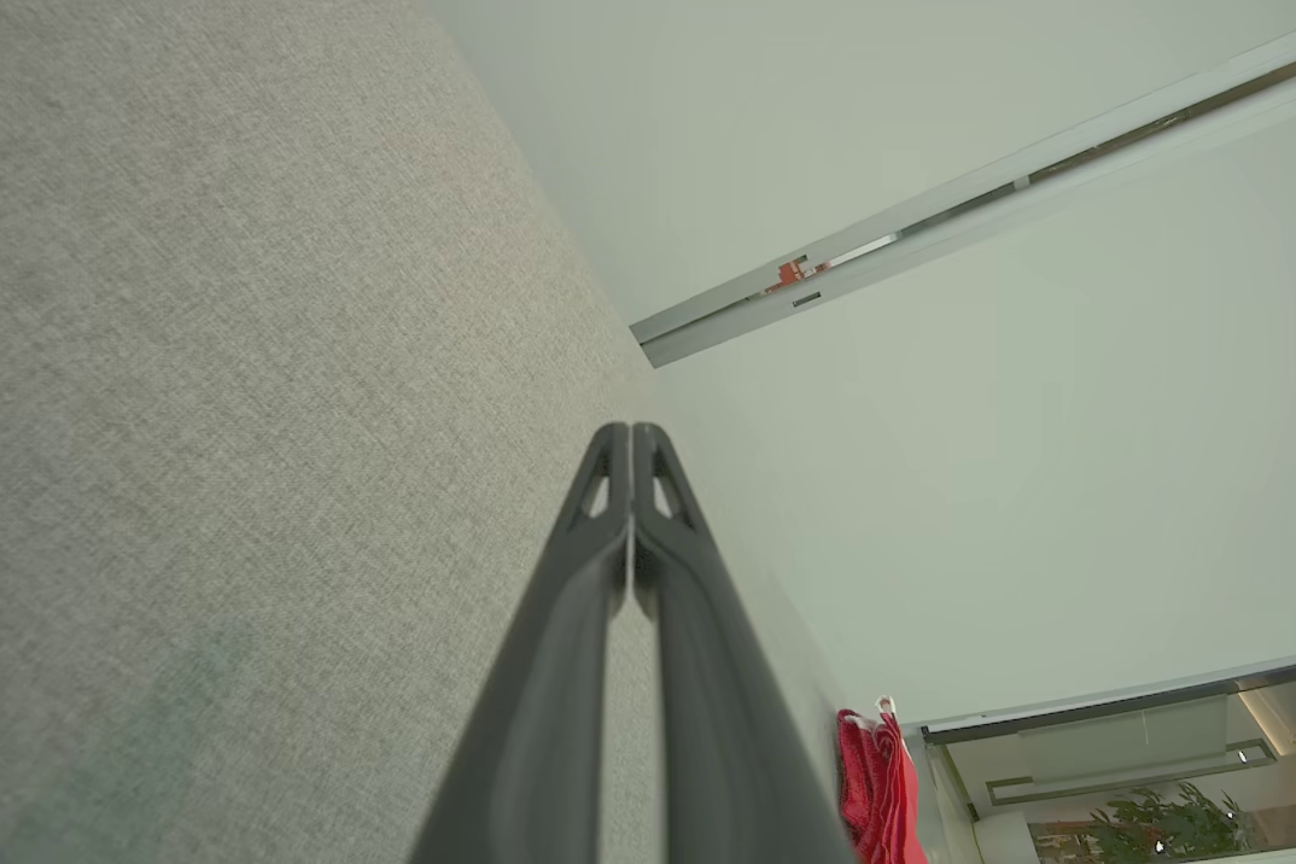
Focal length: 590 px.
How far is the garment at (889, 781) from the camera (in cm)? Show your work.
Real size ≈ 6.3 cm
Opposite edges: (842, 786), (917, 779)
Size in pixels = √((917 − 842)² + (786 − 779)²) = 75 px
Distance from the camera = focal length × real size / size in pixels = 590 × 6.3 / 75 = 49.6 cm
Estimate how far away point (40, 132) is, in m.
0.139
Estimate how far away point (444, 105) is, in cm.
32.0
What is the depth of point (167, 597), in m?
0.133
